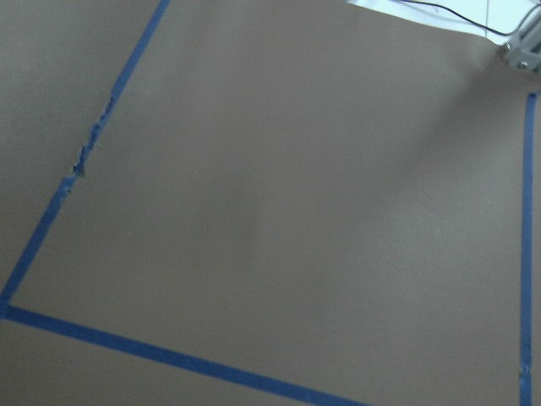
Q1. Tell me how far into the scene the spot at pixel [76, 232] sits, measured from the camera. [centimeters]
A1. about 31.0 cm

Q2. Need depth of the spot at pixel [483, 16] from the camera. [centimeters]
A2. about 60.5 cm

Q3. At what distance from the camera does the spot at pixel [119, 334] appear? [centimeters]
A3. about 28.5 cm

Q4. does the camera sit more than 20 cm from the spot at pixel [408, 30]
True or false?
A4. true

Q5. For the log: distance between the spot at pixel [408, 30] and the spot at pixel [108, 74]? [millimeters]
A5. about 317 mm

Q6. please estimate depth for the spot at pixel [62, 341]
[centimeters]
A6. about 27.9 cm

